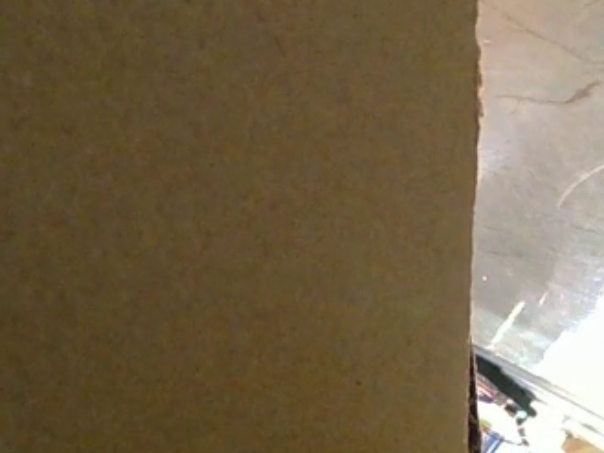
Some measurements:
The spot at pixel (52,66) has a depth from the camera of 0.052 m.
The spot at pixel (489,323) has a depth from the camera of 0.381 m.
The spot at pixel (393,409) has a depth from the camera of 0.078 m.
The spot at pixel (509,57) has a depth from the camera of 0.131 m.
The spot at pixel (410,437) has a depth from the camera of 0.080 m.
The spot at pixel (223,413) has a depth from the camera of 0.065 m.
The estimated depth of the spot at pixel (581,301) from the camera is 0.234 m.
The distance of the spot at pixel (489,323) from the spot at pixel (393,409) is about 0.317 m.
